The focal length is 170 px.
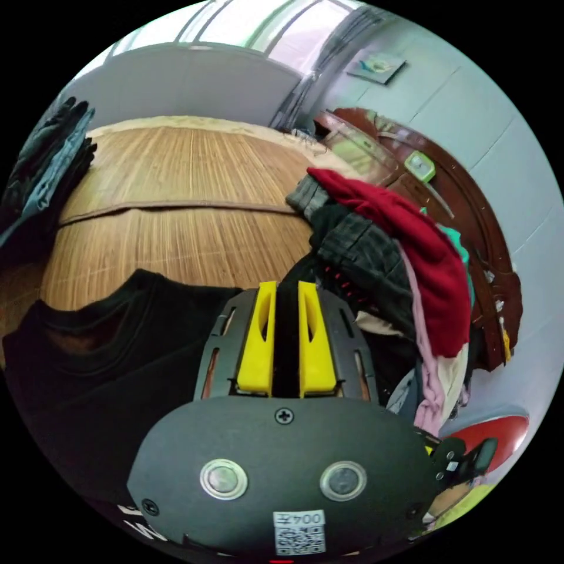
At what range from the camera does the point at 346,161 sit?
3.833 feet

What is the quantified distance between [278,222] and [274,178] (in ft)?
0.946

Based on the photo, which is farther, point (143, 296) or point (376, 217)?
point (376, 217)

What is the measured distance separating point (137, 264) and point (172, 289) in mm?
106

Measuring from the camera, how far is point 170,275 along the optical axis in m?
0.265

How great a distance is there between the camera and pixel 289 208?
520 mm

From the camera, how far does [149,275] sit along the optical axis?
226mm

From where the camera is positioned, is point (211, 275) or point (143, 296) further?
point (211, 275)

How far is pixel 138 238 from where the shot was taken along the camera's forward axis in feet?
0.848

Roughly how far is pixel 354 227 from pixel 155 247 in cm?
48.4

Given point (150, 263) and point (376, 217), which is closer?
point (150, 263)

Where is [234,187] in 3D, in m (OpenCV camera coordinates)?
(-0.160, -0.317, 0.454)

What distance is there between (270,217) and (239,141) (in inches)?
25.91

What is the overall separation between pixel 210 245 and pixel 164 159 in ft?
1.497

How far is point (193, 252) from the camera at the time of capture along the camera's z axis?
30.6 cm

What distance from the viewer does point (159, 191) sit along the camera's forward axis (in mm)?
325

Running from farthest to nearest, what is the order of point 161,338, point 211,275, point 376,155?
point 376,155
point 211,275
point 161,338

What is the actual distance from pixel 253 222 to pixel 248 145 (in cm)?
64.6

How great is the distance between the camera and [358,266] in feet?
1.176

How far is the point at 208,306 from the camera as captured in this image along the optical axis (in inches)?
10.09

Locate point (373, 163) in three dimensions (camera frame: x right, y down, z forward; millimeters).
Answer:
(745, -1044, 1026)

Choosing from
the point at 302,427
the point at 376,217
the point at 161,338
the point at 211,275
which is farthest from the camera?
the point at 376,217

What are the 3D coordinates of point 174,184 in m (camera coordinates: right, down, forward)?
(-0.317, -0.296, 0.356)
